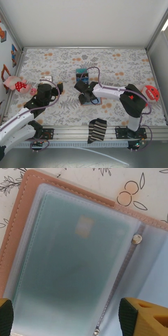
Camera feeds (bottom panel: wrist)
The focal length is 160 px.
Can you estimate how far the teal credit card at x=69, y=272 is from the spot at pixel x=91, y=222? Reply in plain English.
Roughly 1.3 inches in a straight line.
Quick one: depth of the teal credit card at x=69, y=272? Reply in plain English.
4.1 inches from the camera.
Need depth of the spot at pixel x=22, y=292 from the camera. Reply in plain English.
Somewhere near 4.1 inches.
How far is the spot at pixel x=13, y=216 from me, looking through this camera? Reply in plain English.
The spot at pixel x=13, y=216 sits about 3.8 inches away.
Camera distance of the spot at pixel x=91, y=222? Reply in plain English.
About 3.8 inches.
Camera-to-spot at pixel x=36, y=248 range? Reply in plain English.
3.8 inches.
How far is it from the spot at pixel x=77, y=200 over to the spot at pixel x=28, y=321? Reply in plain English.
Roughly 3.4 inches in a straight line.
